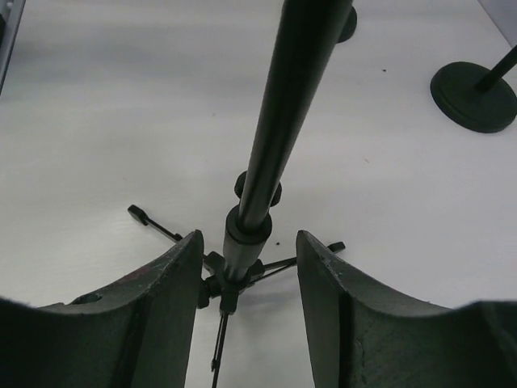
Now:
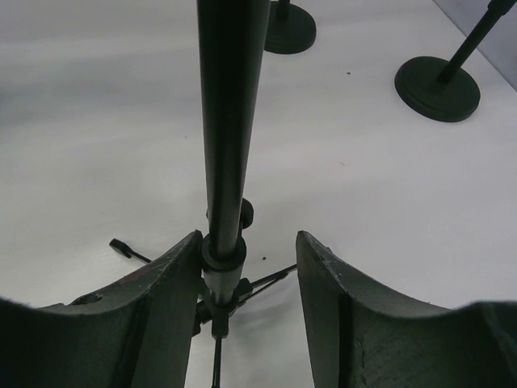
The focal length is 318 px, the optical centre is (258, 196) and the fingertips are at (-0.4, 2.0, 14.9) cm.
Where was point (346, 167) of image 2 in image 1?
[371, 164]
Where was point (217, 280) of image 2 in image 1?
[237, 253]
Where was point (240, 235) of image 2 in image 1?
[268, 211]
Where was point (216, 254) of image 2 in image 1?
[242, 226]
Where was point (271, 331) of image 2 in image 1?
[275, 316]
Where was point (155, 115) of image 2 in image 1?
[186, 90]
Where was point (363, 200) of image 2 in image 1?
[383, 200]
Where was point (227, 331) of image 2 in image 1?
[235, 308]
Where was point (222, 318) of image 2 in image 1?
[232, 294]
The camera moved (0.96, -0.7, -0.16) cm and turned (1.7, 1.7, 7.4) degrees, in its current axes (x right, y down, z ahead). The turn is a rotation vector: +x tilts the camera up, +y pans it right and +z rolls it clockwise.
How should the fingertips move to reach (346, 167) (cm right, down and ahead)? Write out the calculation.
Match in image 1: (371, 164)
Lens distortion: small, but there's too little parallax to triangulate reliably
Depth by eye ≈ 35.6 cm
Right of the camera ≈ 10.0 cm
Down from the camera ≈ -3.3 cm
From the fingertips = (right, down, depth) - fingertips = (10.0, -3.3, 35.6) - (-0.4, 2.0, 14.9) = (10.4, -5.3, 20.7) cm
Between the fingers? no
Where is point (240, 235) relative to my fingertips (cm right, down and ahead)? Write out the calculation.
Match in image 1: (268, 211)
Lens distortion: small
Corrected for the turn = (268, 211) rotated by (-1.7, -1.7, -7.4) degrees = (261, 220)
Parallax in x = 261 - 240 = 21 px
Pixels from centre = 261 - 258 = 3 px
Depth = (focal length × move right - pixels from centre × move ahead) / parallax = (318 × 0.96 - 3 × (-0.16)) / 21 = (305.28 - (-0.48)) / 21 = 305.76 / 21 = 14.6 cm
Right of the camera = (x - centre x) × depth / focal length = (240 - 258) × 14.6 / 318 = -0.8 cm
Down from the camera = (y - centre y) × depth / focal length = (235 - 196) × 14.6 / 318 = 1.8 cm
From the fingertips = (right, down, depth) - fingertips = (-0.8, 1.8, 14.6) - (-0.4, 2.0, 14.9) = (-0.4, -0.2, -0.3) cm
Between the fingers? yes
